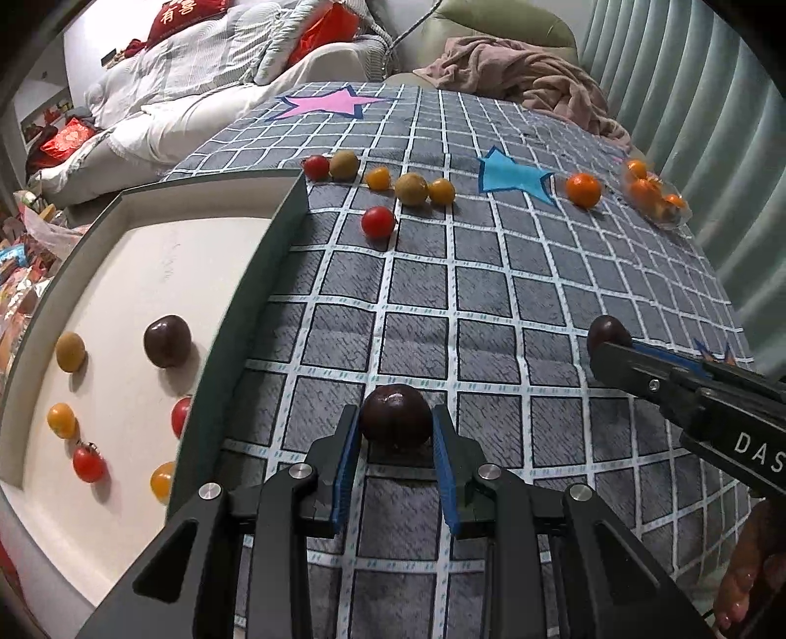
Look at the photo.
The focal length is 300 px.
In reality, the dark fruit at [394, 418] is 2.7 cm wide.
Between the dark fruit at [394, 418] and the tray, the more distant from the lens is the tray.
